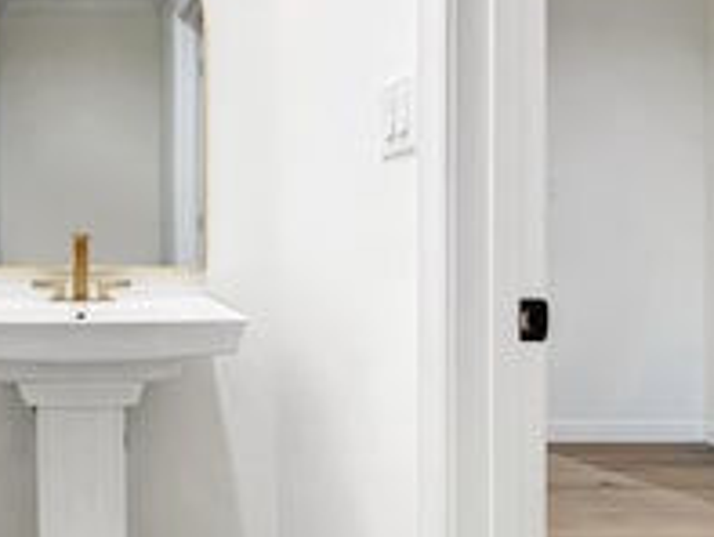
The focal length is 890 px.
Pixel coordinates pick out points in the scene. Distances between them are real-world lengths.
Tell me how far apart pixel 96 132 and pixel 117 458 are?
3.12 ft

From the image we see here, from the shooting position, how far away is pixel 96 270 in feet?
7.62

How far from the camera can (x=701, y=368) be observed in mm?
5331

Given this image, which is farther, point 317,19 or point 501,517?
point 317,19

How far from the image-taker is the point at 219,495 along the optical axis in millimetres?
2322

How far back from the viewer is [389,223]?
1.50 m

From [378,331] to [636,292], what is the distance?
3.93 metres

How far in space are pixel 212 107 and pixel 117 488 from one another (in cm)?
103

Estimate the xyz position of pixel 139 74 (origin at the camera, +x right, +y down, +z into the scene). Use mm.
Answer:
(-603, -530, 2356)

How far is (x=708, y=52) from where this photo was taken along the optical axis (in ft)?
17.5

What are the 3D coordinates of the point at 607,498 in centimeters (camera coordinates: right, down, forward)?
(95, 95, 411)

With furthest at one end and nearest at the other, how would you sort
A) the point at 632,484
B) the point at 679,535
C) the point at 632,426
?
the point at 632,426, the point at 632,484, the point at 679,535

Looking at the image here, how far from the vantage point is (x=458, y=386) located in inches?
48.2

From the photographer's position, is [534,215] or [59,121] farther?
[59,121]

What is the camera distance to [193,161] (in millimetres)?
2347

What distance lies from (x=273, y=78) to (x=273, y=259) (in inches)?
18.7

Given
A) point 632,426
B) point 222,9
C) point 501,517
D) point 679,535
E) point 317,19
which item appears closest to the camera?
point 501,517

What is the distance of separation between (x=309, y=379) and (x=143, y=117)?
0.87 m

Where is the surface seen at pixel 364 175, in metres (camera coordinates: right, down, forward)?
(-0.01, -0.16, 1.63)

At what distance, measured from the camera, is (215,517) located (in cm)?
232

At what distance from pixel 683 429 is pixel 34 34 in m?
4.18

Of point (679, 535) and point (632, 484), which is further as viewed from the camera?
point (632, 484)

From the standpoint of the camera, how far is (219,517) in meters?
2.32
